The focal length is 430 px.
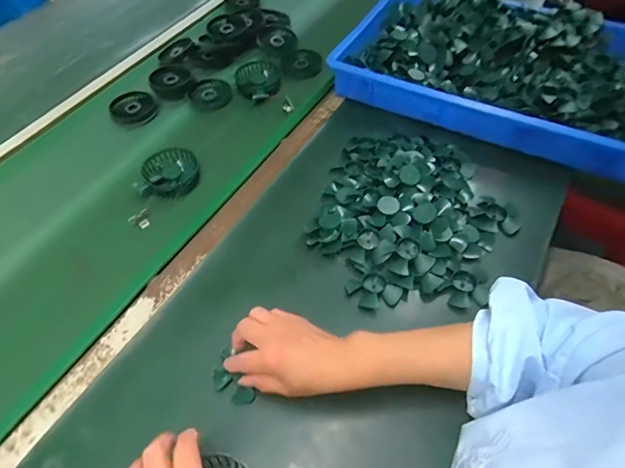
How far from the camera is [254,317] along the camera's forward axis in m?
0.472

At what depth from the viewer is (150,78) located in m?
0.822

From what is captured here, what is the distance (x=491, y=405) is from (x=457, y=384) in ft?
0.145

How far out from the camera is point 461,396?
0.462m

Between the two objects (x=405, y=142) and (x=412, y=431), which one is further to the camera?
(x=405, y=142)

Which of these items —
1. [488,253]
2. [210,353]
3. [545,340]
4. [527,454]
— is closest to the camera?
[527,454]

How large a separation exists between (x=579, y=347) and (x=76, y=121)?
82.7 centimetres

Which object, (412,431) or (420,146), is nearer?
(412,431)

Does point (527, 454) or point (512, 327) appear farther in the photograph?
point (512, 327)

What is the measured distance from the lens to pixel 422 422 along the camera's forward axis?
0.454 m

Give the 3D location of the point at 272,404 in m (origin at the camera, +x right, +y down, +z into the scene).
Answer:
(-0.046, 0.193, 0.477)

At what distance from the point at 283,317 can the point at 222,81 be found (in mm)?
560

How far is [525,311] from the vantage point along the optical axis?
433 millimetres

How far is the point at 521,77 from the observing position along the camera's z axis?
711 mm

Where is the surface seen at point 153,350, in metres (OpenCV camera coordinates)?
(-0.192, 0.141, 0.506)

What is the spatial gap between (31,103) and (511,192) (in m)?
0.884

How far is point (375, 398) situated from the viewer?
472mm

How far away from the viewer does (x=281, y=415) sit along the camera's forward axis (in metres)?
0.470

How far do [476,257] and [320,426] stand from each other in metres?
0.303

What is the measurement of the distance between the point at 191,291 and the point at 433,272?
0.315m

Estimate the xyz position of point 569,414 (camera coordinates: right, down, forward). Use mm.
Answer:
(185, 131, 312)

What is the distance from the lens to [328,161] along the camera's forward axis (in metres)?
0.704

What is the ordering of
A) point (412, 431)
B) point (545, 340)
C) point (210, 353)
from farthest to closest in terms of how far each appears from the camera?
1. point (210, 353)
2. point (412, 431)
3. point (545, 340)
